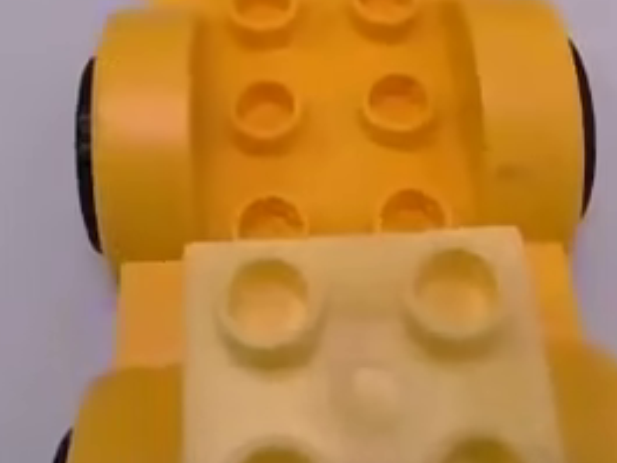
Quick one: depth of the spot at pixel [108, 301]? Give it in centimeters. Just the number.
12.7
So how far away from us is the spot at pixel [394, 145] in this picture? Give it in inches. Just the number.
4.4
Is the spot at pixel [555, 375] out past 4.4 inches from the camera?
No.
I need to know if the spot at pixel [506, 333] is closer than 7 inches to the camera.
Yes.
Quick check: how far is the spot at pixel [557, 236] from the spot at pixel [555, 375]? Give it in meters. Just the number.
0.026
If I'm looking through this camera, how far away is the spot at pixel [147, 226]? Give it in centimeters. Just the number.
10.6
